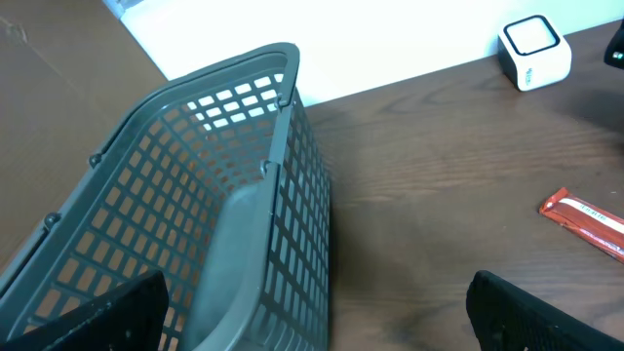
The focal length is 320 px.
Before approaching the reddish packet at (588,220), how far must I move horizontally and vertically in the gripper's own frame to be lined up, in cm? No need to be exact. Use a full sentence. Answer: It's 34 centimetres right and 15 centimetres down in the gripper's frame.
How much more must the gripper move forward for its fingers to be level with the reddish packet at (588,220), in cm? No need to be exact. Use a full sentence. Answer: The forward distance from the fingertips along the gripper's axis to the reddish packet at (588,220) is 25 centimetres.
